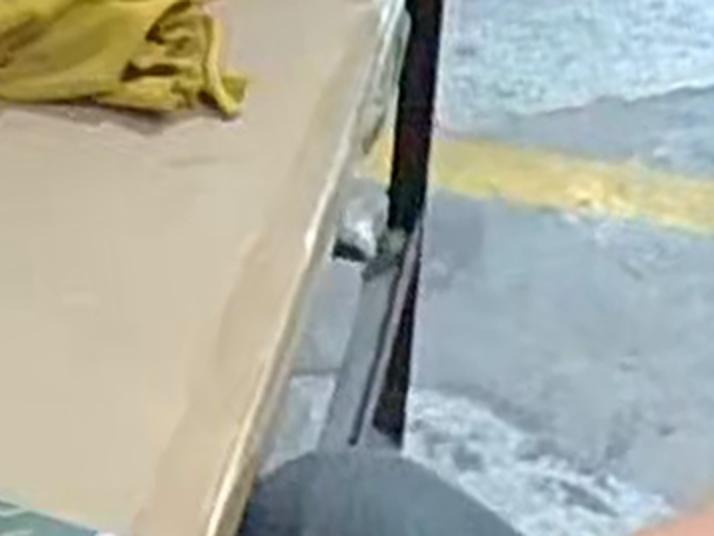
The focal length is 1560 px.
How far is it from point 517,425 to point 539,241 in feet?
1.451

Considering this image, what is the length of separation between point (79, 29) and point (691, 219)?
1.639m

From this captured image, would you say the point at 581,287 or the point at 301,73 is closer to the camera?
the point at 301,73

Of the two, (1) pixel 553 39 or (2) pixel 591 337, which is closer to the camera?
(2) pixel 591 337

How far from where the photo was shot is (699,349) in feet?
6.439

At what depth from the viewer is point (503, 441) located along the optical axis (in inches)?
69.13

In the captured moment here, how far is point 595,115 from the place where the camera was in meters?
2.487

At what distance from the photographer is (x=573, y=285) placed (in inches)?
80.91

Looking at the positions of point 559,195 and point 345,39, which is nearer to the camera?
point 345,39

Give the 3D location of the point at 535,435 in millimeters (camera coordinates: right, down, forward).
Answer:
(192, 182, 1755)

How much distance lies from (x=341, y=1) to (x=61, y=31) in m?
0.195

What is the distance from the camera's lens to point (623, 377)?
189.1cm

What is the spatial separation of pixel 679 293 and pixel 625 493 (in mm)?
441

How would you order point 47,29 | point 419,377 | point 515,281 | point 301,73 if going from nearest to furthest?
point 47,29 → point 301,73 → point 419,377 → point 515,281

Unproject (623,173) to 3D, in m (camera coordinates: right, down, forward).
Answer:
(0.387, -0.141, 2.356)

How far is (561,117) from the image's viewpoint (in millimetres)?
2477

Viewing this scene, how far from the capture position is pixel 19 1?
73.3cm

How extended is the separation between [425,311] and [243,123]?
1.201m

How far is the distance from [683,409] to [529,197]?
1.594ft

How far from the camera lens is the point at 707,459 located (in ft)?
5.866

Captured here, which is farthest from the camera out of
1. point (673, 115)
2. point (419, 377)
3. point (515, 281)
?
point (673, 115)

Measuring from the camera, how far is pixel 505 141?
2.367 metres

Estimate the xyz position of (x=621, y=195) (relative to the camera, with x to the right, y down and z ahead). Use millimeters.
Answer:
(376, -106, 2311)
